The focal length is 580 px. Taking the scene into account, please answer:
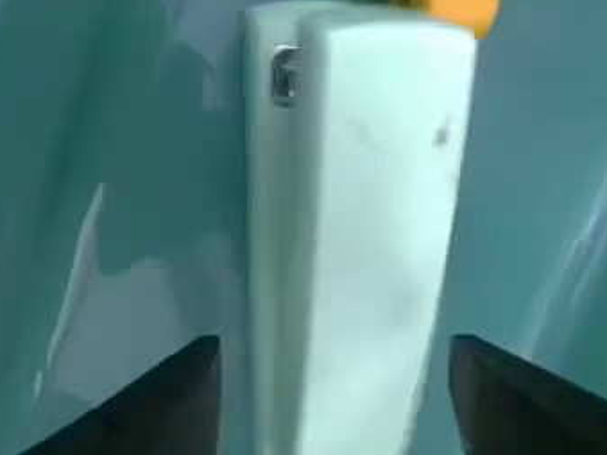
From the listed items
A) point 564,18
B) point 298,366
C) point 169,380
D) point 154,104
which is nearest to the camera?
point 169,380

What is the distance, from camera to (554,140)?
181 millimetres

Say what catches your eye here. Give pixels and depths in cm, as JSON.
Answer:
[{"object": "pale stapler", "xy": [355, 248], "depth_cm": 10.3}]

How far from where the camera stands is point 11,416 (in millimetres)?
144

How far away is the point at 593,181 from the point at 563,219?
0.050 ft

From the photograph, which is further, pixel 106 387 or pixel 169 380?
pixel 106 387

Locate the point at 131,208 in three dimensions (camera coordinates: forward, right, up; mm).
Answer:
(145, -43, 5)

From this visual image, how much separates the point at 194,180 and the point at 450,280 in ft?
0.280

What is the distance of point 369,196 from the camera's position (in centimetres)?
10.0

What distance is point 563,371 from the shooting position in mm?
189

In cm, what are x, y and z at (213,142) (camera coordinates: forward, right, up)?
(14.9, -2.3, 2.2)

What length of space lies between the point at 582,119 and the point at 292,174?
0.119m

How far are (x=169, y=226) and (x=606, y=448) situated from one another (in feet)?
0.370

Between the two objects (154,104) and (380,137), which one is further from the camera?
(154,104)

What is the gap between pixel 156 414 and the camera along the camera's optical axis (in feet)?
0.234

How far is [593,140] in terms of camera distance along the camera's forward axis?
0.185 m

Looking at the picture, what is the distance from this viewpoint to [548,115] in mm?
178

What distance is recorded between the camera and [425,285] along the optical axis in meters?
0.108
